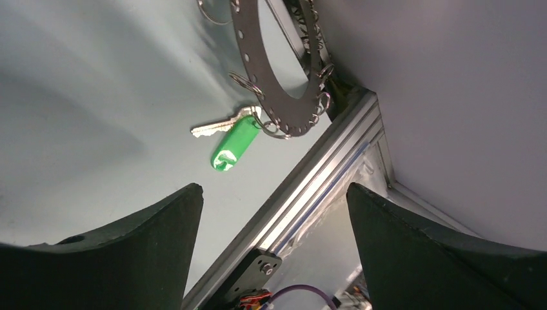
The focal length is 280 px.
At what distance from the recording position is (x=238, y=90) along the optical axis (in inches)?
7.53

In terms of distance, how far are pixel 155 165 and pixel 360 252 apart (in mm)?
133

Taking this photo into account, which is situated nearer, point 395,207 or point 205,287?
point 395,207

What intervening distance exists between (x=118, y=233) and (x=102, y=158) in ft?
0.307

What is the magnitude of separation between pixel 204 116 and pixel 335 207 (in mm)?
267

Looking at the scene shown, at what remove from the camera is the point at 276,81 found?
0.170 metres

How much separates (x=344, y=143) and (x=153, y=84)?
225 mm

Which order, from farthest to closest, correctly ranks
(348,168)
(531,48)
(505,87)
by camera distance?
(348,168) → (505,87) → (531,48)

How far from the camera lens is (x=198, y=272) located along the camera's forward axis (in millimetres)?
267

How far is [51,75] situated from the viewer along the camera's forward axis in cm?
12.1

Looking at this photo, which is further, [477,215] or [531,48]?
[477,215]

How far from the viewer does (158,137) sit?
169mm

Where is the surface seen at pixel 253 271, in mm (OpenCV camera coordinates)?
(-25, 133, 320)

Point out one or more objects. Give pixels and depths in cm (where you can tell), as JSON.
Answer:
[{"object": "aluminium frame rail", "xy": [322, 188], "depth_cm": 33.9}, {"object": "keyring", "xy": [244, 51]}]

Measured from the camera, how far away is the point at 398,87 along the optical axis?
0.258 m

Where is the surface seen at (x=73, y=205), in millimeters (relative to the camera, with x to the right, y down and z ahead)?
(-115, 28, 156)

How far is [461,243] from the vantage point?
7.0 centimetres

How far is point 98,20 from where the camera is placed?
122 millimetres
